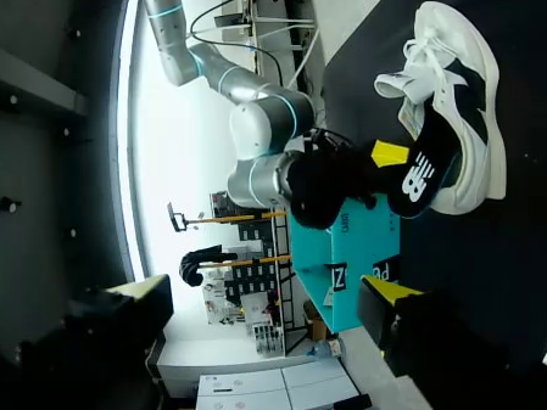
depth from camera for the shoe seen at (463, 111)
approximately 21.7 centimetres

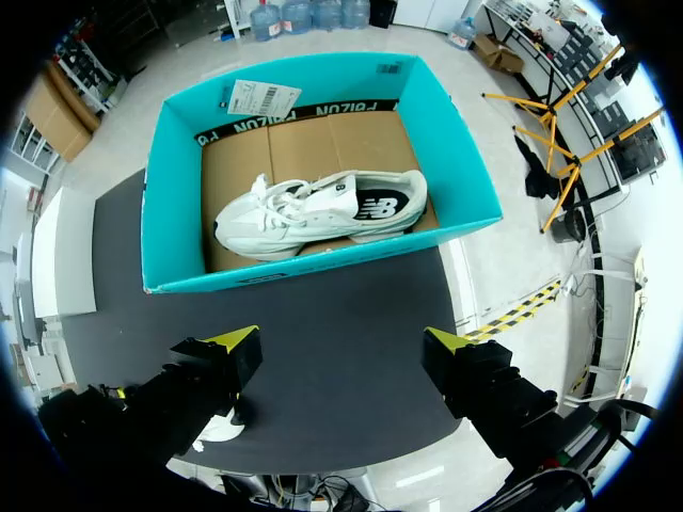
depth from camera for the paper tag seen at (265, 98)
approximately 28.8 centimetres

